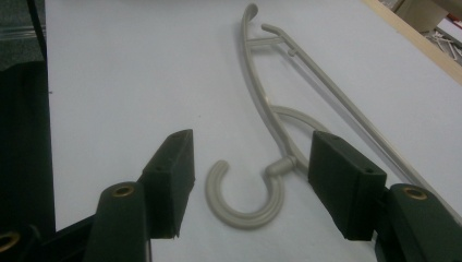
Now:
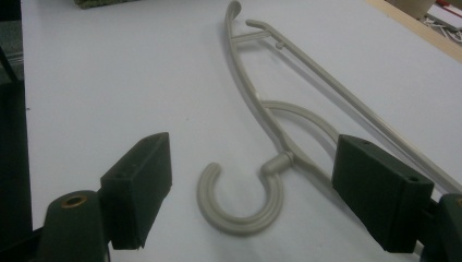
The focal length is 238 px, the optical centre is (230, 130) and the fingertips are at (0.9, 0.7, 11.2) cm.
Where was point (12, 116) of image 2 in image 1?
[33, 99]
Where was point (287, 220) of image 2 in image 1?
[285, 218]
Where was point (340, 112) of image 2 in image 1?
[341, 122]
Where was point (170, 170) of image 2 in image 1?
[193, 166]
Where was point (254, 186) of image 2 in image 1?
[258, 185]
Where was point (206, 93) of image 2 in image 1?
[219, 92]
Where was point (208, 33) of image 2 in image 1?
[224, 33]
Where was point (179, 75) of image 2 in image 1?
[194, 73]
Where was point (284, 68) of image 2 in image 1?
[294, 74]
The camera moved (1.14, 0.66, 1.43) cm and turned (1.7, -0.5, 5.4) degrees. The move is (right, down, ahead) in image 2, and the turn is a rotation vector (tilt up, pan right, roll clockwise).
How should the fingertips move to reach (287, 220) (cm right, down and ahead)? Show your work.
Same point in image 1: (285, 218)
Lens distortion: small
With the camera's turn undone = (285, 218) rotated by (-1.7, 0.5, -5.4) degrees = (296, 221)
Shift in x = 296 − 287 = 9 px, too small to triangulate
Estimated depth ≈ 17.7 cm
Right of the camera = (x − centre x) × depth / focal length = (287 − 230) × 17.7 / 238 = 4.2 cm
Down from the camera = (y − centre y) × depth / focal length = (220 − 130) × 17.7 / 238 = 6.7 cm
From the fingertips = (right, down, depth) − fingertips = (4.2, 6.7, 17.7) − (0.9, 0.7, 11.2) = (3.3, 6.0, 6.5) cm
Between the fingers? no
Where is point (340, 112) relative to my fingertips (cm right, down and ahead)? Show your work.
Same point in image 1: (341, 122)
Lens distortion: small
With the camera's turn undone = (341, 122) rotated by (-1.7, 0.5, -5.4) degrees = (342, 118)
Shift in y = 118 − 112 = 6 px, too small to triangulate
Estimated depth ≈ 24.8 cm
Right of the camera = (x − centre x) × depth / focal length = (340 − 230) × 24.8 / 238 = 11.5 cm
Down from the camera = (y − centre y) × depth / focal length = (112 − 130) × 24.8 / 238 = -1.9 cm
From the fingertips = (right, down, depth) − fingertips = (11.5, -1.9, 24.8) − (0.9, 0.7, 11.2) = (10.6, -2.6, 13.6) cm
Between the fingers? no
